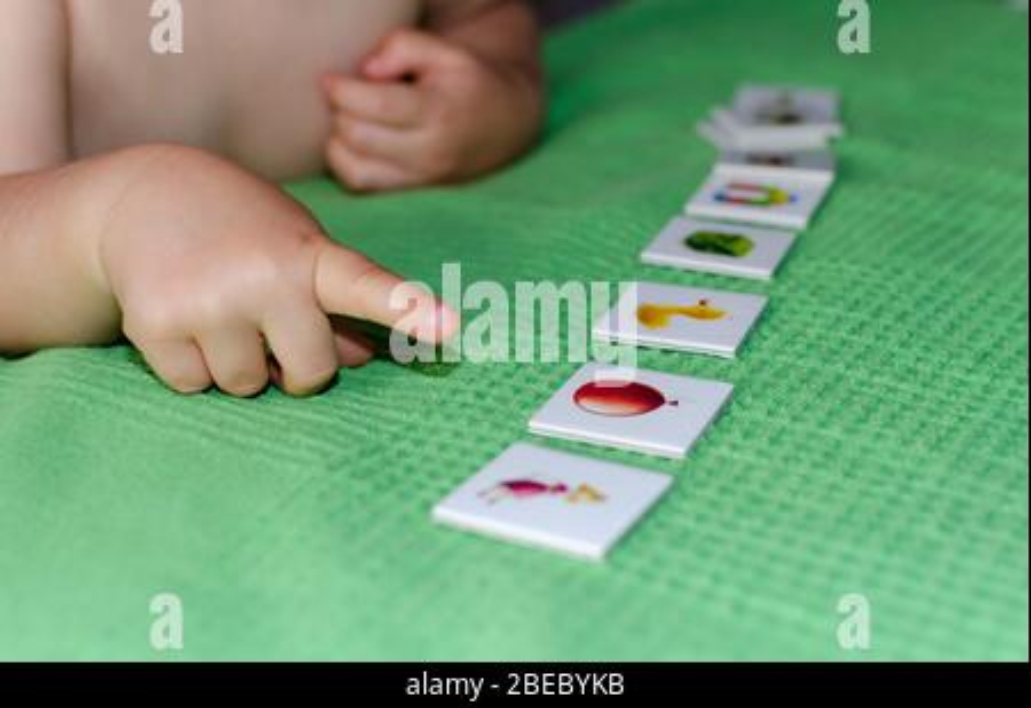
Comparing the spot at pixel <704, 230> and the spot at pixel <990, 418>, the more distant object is the spot at pixel <704, 230>.
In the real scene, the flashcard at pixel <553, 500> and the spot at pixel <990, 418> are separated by 12.1 centimeters, point to point.
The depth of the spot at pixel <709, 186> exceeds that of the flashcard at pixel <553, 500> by 21.2 centimeters.
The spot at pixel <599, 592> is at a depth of 51.2 centimeters.
